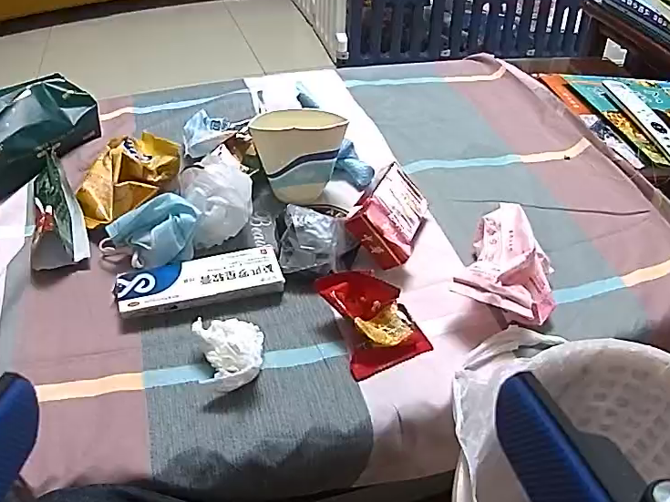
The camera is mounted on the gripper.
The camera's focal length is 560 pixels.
Question: Filling the blank in 'the red snack wrapper @ [373, 322] is to the ___ of the green tissue pack', which word makes it false, left or right?
a. left
b. right
Answer: a

Question: Starting at the green tissue pack and applying the offset to the blue face mask twice, on which side of the blue face mask do you land, left or right?
a. right
b. left
Answer: a

Question: Were the wrist camera rolled upside down about its lens axis, would the crumpled white tissue show up to the left or right of the crumpled pink wrapper @ [506, 262]?
a. right
b. left
Answer: a

Question: If the aim is to nudge the red packet @ [387, 215] so it ends up nearer the blue face mask, should the gripper contact the red packet @ [387, 215] on its left or right side from the camera's perspective?
a. right
b. left
Answer: a

Question: Cropping away the half of the image with the part of the yellow foil bag @ [128, 173], which half would be kept, left or right?
a. left
b. right
Answer: b

